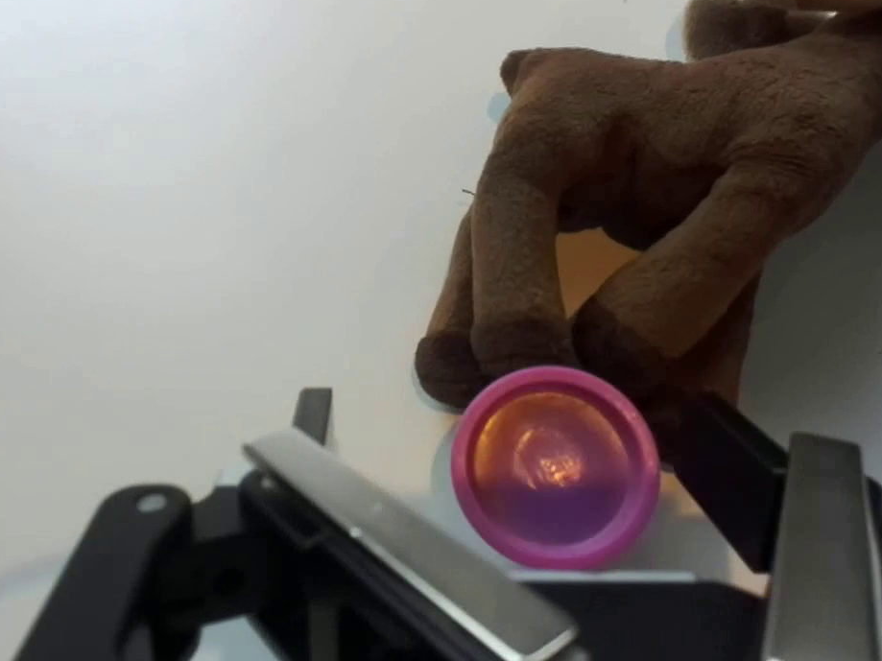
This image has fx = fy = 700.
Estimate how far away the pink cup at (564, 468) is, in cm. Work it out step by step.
Actual size ≈ 4.8 cm
Opposite edges: (451, 468), (658, 468)
Size in pixels = 658 − 451 = 207 px
Depth = focal length × actual size / size in pixels = 700 × 4.8 / 207 = 16.2 cm
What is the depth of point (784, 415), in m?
0.220
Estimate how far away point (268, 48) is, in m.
0.291
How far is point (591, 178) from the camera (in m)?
0.206
